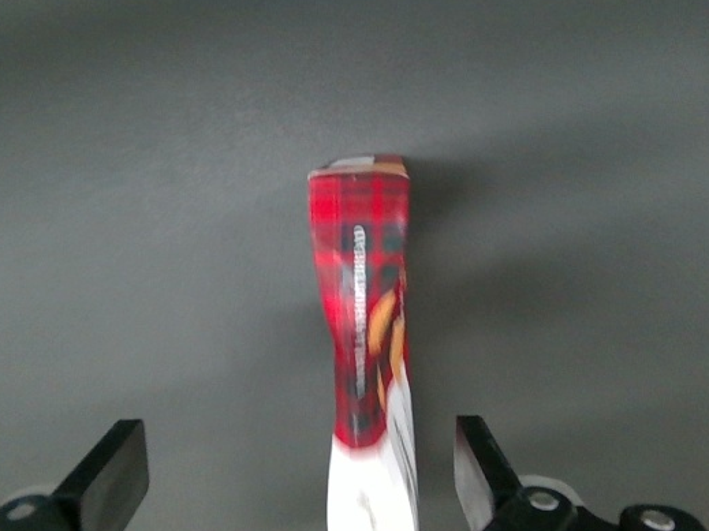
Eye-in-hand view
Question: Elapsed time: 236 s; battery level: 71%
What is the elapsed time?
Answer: The elapsed time is 236 s.

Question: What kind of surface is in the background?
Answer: It is a plain, smooth grey surface.

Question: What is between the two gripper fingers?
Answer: A red plaid and white package

Question: Does pixel 124,417 or the red cookie box at 368,325 sit farther from the camera?
Answer: pixel 124,417

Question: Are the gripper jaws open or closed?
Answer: Open

